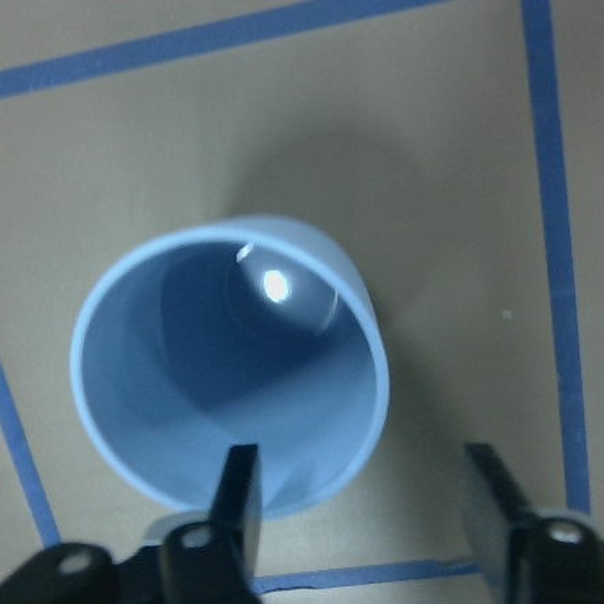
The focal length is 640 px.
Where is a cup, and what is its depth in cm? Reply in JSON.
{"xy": [229, 333], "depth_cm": 24.7}
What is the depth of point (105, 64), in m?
0.23
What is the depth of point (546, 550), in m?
0.10
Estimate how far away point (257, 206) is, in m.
0.24
